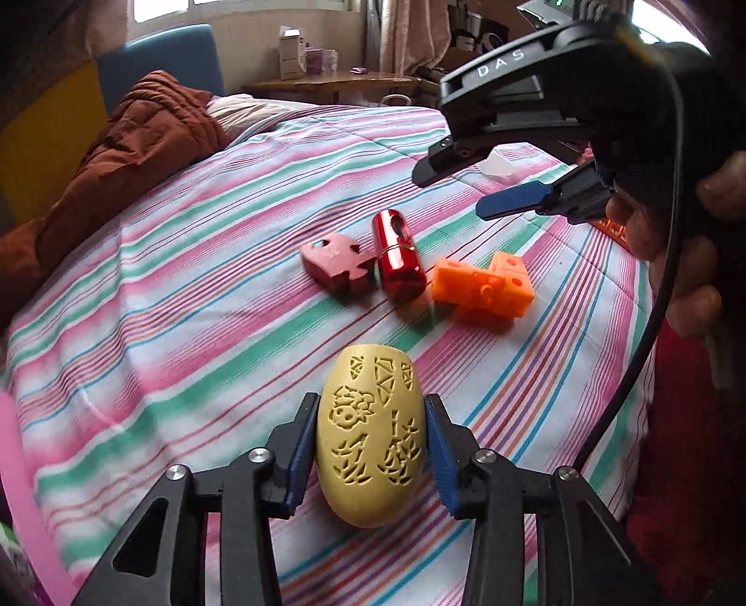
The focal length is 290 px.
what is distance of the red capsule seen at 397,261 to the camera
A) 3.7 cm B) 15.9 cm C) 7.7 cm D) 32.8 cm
B
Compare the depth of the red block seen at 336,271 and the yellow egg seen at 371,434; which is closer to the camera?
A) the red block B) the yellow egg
B
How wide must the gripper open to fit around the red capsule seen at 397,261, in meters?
0.025 m
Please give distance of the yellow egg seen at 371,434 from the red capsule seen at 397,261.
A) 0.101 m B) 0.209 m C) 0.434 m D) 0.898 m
A
